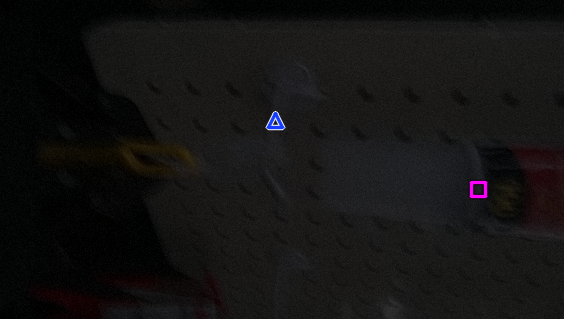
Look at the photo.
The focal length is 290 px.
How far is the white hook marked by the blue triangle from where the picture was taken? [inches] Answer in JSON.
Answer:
{"estimate_in": 5.9}
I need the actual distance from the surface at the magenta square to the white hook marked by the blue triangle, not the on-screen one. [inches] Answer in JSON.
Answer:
{"estimate_in": 3.6}
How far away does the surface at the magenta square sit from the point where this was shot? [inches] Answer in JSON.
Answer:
{"estimate_in": 3.8}
